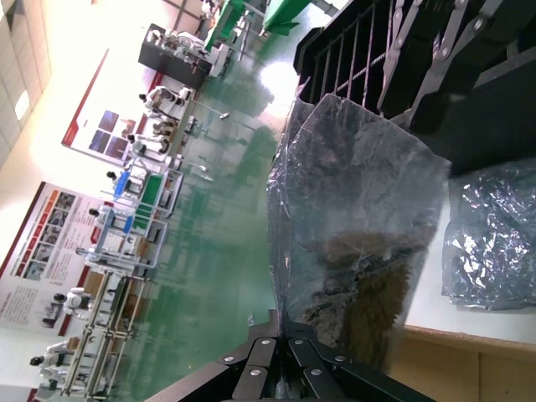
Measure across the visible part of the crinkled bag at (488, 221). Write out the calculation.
Actual span: about 16.5 cm
Opposite edges: (488, 167), (488, 310)
Span in the image = 310 - 167 = 143 px
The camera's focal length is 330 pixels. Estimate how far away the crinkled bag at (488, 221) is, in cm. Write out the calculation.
Distance from the camera = focal length * actual span / span in the image = 330 * 16.5 / 143 = 38.1 cm
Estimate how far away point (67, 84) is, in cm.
680.2
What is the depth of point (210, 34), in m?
5.126
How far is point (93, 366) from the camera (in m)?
5.658
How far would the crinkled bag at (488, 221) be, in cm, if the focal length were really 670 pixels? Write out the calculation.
Distance from the camera = focal length * actual span / span in the image = 670 * 16.5 / 143 = 77.3 cm
